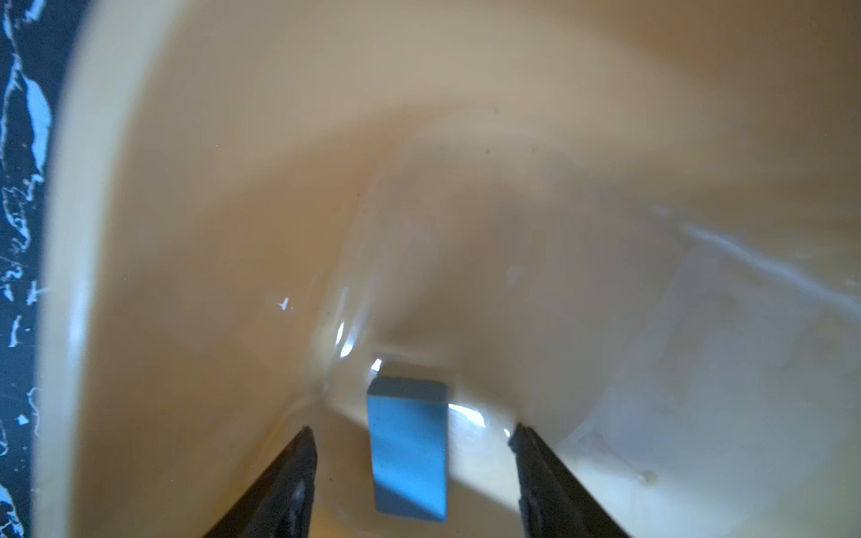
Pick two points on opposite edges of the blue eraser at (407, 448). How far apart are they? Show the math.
Real size ≈ 2.4 cm
Edges: (371, 448), (446, 449)
Apparent size = sqrt((446 - 371)^2 + (449 - 448)^2) = 75 px
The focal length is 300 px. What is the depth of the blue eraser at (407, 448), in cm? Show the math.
Depth = focal length * real size / apparent size = 300 * 2.4 / 75 = 9.6 cm
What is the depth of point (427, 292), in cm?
8.7
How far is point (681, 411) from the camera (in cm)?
8.5
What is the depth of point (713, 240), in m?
0.07
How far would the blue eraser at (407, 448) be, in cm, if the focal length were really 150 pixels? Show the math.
Depth = focal length * real size / apparent size = 150 * 2.4 / 75 = 4.8 cm
